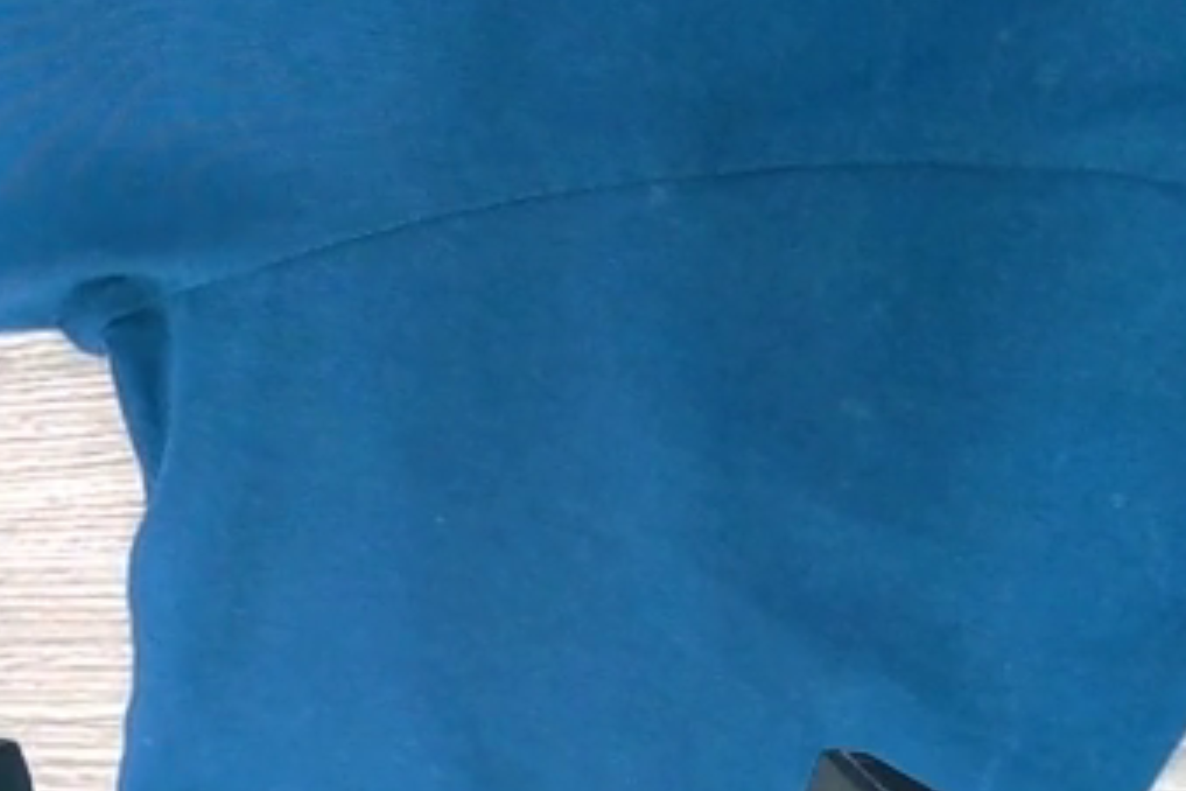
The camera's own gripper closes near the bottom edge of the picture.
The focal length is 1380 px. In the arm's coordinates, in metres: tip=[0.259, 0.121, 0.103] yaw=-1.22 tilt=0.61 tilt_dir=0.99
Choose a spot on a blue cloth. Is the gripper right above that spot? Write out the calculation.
Blue cloth: at (732, 274)
Where the gripper would land: (629, 519)
Error right in the image ≈ 0.014 m
Error up in the image ≈ 0.041 m
Image right, in the arm's axes = (cos(yaw), sin(yaw)) = (cos(-1.22), sin(-1.22)) = (0.344, -0.939)
Image up, in the arm's axes = (-sin(yaw), cos(yaw)) = (0.939, 0.344)
Move = error right × image right + error up × image up = 0.014 × (0.344, -0.939) + 0.041 × (0.939, 0.344) = (0.043, 0.001) m
New position = tip + move = (0.259, 0.121) + (0.043, 0.001) = (0.302, 0.122) m
Length of the move = √(0.043² + 0.001²) = 0.043 m
Lined up (within 0.02 m)? 0.043 ≥ 0.02, so no
